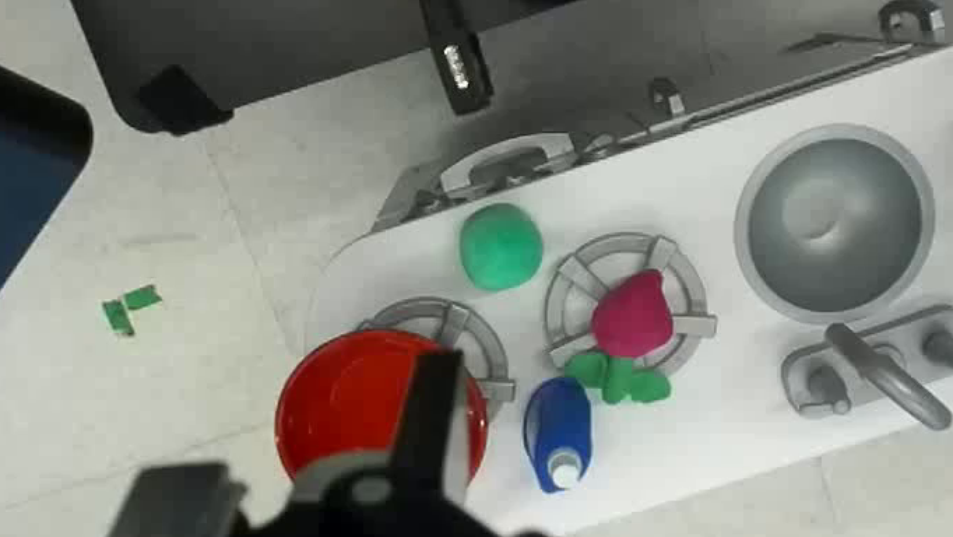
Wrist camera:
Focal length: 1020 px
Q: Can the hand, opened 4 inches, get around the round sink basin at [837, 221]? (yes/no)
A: no
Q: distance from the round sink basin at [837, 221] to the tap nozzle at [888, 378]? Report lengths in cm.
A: Measured point to point, the round sink basin at [837, 221] and the tap nozzle at [888, 378] are 18.4 centimetres apart.
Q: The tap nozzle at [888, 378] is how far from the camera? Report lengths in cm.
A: The distance between the lens and the tap nozzle at [888, 378] is 75.3 centimetres.
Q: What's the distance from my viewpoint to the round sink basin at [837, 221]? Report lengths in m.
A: The round sink basin at [837, 221] is at a depth of 0.890 metres.
